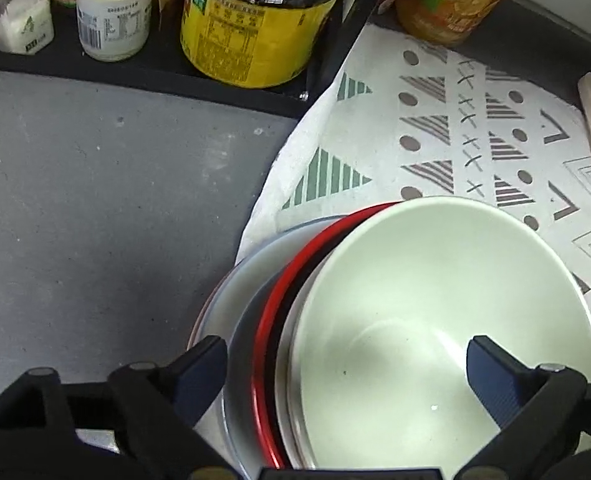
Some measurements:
Query: How far does the spot at pixel (323, 73) lie from the point of view of this shot? Report lengths in centimeters. Round it. Answer in a sentence.
Result: From where the picture was taken, the spot at pixel (323, 73) is about 28 centimeters away.
Query: How far is the spot at pixel (330, 66) located from the spot at pixel (360, 302)? Report lengths in centimeters. Round it. Answer in a sentence.
Result: The 3D distance between the spot at pixel (330, 66) and the spot at pixel (360, 302) comes to 15 centimeters.
Query: From where this photo was taken, how far away is the spot at pixel (572, 91)? Report lengths in centimeters. Round it. Answer in a sentence.
Result: The z-distance from the camera to the spot at pixel (572, 91) is 44 centimeters.
Query: Which is nearest the camera out of the spot at pixel (330, 66) and the spot at pixel (360, 302)? Answer in a sentence.
Result: Looking at the spot at pixel (330, 66) and the spot at pixel (360, 302), what sits nearer the lens is the spot at pixel (360, 302).
Query: What is the direct line distance between the spot at pixel (337, 211) and the spot at pixel (323, 73)? Report lengths in centimeters. Round it. Answer in a sentence.
Result: The real-world distance between the spot at pixel (337, 211) and the spot at pixel (323, 73) is approximately 9 centimeters.
Query: What is the distance between the camera and the spot at pixel (337, 211)? Report lengths in centimeters. Round it. Use a full sentence.
Result: The camera's distance to the spot at pixel (337, 211) comes out to 31 centimeters.
Query: Measure the spot at pixel (572, 91) to the spot at pixel (203, 245), straight line. Report lengths in centimeters. Round it. Answer in a sentence.
Result: The distance from the spot at pixel (572, 91) to the spot at pixel (203, 245) is 43 centimeters.
Query: What's the depth of the spot at pixel (529, 321) in this frame? Report lengths in centimeters. Round it. Answer in a sentence.
Result: The distance between the lens and the spot at pixel (529, 321) is 20 centimeters.
